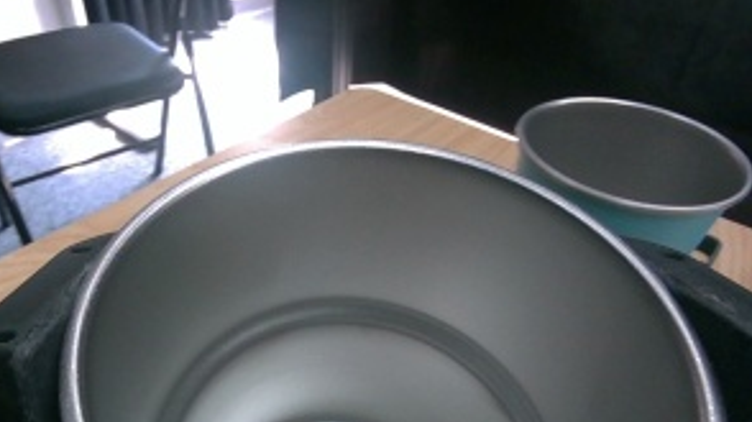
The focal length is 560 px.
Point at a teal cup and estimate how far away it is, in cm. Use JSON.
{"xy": [650, 172], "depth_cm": 24.1}
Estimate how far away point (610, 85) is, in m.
1.210
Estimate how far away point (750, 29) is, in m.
0.980
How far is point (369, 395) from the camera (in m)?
0.107
